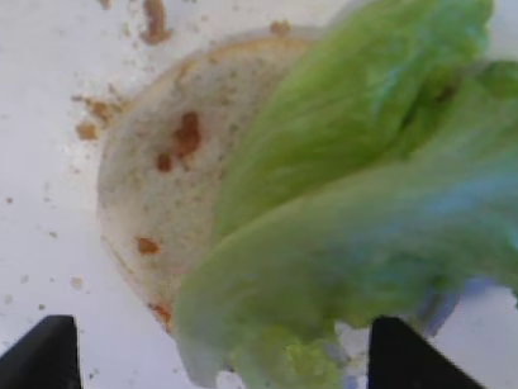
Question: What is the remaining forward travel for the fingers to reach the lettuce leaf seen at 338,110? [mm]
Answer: 17 mm

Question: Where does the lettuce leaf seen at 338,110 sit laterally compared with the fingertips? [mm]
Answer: right by 22 mm

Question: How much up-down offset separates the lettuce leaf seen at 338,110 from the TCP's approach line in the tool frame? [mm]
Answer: up by 46 mm

